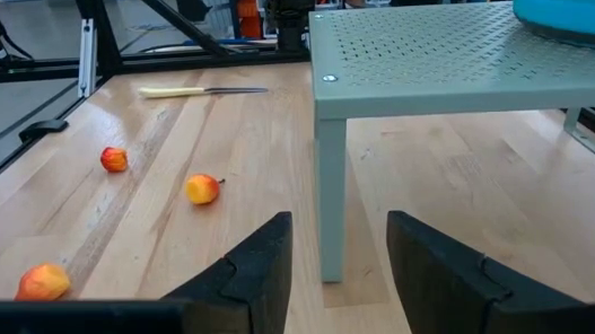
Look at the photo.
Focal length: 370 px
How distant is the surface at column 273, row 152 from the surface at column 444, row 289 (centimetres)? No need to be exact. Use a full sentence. The distance separating the surface at column 444, row 289 and the surface at column 273, row 152 is roughly 38 centimetres.
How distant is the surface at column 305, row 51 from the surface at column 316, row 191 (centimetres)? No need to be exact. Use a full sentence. The distance separating the surface at column 316, row 191 and the surface at column 305, row 51 is roughly 44 centimetres.
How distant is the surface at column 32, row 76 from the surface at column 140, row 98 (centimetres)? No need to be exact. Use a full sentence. The distance separating the surface at column 140, row 98 and the surface at column 32, row 76 is roughly 30 centimetres.
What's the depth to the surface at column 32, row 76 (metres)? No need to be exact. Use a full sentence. The camera is separated from the surface at column 32, row 76 by 0.74 metres.
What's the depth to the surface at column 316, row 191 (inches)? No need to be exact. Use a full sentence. The surface at column 316, row 191 has a depth from the camera of 15 inches.
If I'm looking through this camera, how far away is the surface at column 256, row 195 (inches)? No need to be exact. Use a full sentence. Relative to the camera, the surface at column 256, row 195 sits at a depth of 15 inches.
